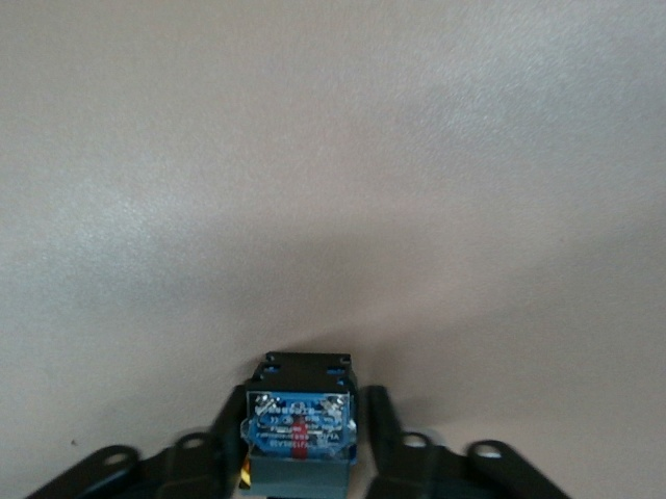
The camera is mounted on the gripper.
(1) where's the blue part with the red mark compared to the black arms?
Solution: it's between the two black arms.
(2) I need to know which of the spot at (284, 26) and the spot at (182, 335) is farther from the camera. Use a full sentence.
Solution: Depth comparison of the spot at (284, 26) and the spot at (182, 335): the farther is the spot at (182, 335).
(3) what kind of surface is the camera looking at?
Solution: it's a plain, smooth, greyish-beige surface with a slight sheen.
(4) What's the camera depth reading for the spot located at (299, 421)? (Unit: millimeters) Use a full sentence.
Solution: The spot located at (299, 421) is at a depth of 120 mm.
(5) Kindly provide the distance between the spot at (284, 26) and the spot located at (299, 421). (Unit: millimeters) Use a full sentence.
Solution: Between the spot at (284, 26) and the spot located at (299, 421), the distance is 123 mm.
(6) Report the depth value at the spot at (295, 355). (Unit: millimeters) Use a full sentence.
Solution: The spot at (295, 355) has a depth from the camera of 145 mm.
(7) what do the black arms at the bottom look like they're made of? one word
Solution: plastic
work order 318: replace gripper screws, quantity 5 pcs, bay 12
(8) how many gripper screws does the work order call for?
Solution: 5 pcs
